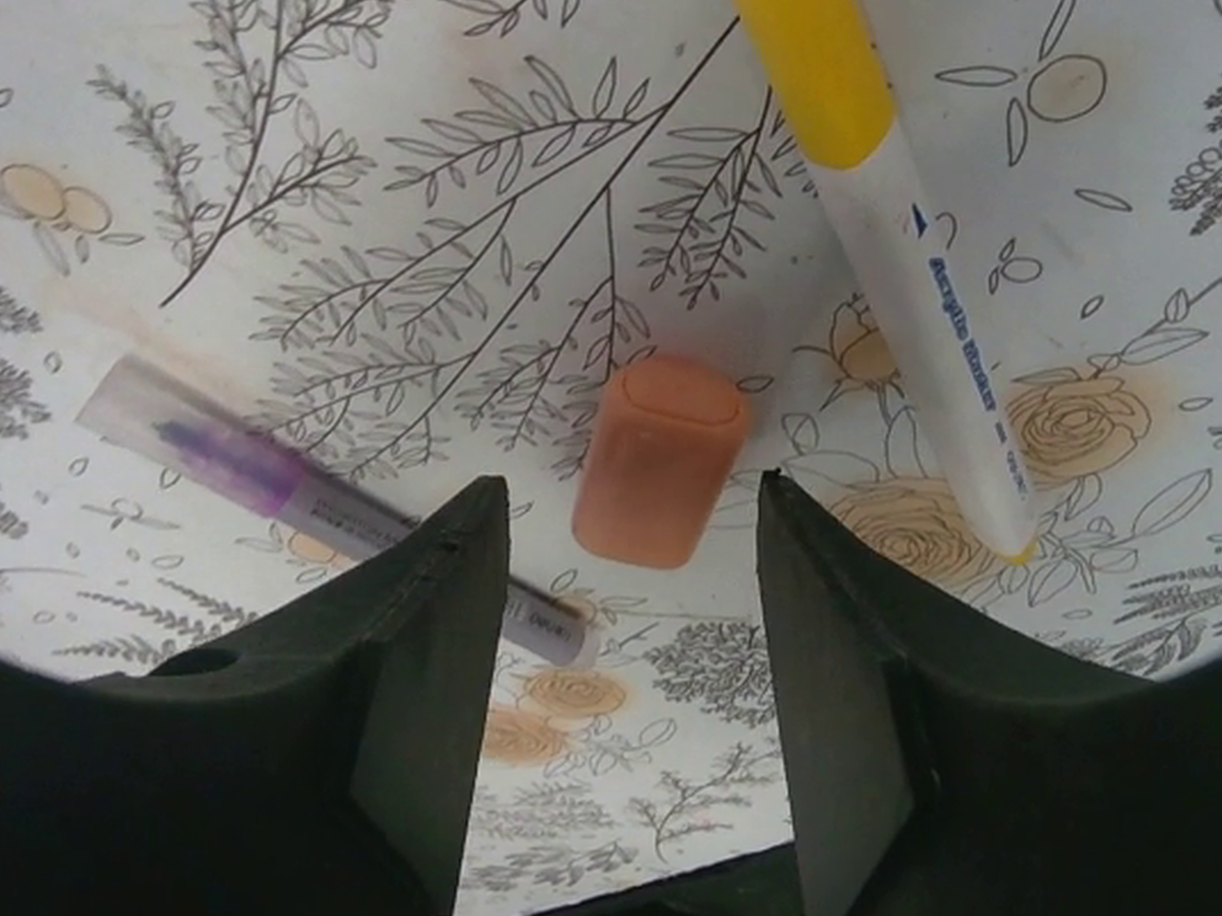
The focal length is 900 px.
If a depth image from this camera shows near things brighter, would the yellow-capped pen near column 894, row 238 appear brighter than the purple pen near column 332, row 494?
Yes
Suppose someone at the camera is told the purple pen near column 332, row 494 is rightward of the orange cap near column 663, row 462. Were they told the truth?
No
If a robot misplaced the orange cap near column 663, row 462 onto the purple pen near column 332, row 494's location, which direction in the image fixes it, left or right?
Right
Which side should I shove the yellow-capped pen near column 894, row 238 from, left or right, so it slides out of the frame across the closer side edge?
Left
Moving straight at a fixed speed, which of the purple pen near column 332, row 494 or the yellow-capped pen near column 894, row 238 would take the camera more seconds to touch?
The purple pen
